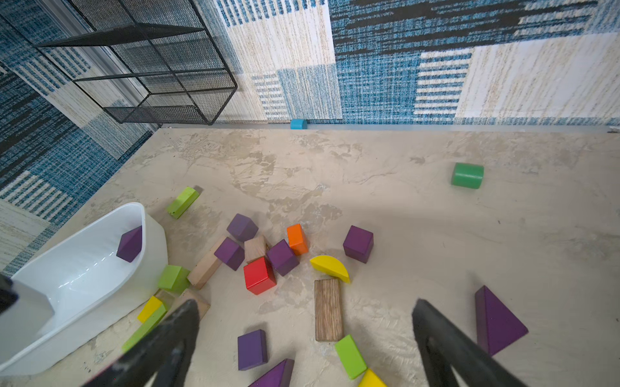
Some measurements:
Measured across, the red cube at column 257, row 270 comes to 4 centimetres.
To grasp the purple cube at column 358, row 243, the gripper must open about 3 centimetres.
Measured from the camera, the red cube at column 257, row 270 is 28 centimetres away.
